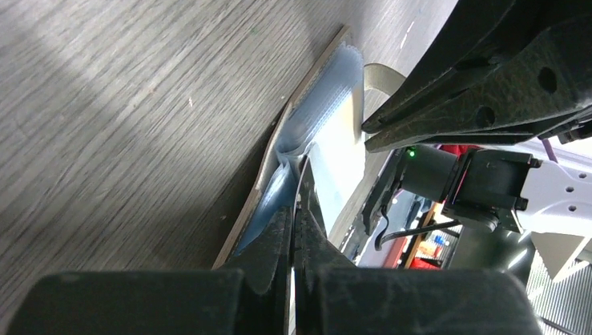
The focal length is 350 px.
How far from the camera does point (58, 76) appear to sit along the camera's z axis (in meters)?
0.069

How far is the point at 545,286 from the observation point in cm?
344.4

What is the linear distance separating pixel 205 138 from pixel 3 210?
0.188 feet

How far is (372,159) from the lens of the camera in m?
0.334

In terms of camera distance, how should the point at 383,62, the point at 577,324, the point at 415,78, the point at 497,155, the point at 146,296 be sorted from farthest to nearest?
the point at 577,324
the point at 497,155
the point at 383,62
the point at 415,78
the point at 146,296

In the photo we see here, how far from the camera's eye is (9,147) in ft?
0.218

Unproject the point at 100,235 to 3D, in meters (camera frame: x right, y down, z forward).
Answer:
(-0.052, 0.018, 0.092)

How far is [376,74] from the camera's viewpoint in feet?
0.708

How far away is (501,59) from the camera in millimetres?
135

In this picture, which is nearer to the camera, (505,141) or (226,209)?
(226,209)

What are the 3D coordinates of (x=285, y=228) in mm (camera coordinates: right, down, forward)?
(-3, 19, 109)

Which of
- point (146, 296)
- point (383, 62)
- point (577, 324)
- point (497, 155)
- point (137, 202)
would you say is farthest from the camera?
point (577, 324)

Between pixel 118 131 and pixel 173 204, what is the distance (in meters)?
0.035

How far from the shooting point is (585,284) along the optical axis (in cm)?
337.4

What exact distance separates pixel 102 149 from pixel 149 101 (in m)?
0.017

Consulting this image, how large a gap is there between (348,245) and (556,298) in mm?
4090

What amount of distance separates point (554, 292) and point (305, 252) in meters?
4.369

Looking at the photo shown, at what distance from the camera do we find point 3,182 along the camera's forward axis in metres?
0.067

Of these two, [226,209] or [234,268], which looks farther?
[226,209]

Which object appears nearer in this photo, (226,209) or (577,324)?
(226,209)

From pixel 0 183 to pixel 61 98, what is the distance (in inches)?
0.79

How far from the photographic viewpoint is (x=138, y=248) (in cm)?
10.6

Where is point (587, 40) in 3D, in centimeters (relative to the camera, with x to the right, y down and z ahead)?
(7.3, -3.2, 8.5)
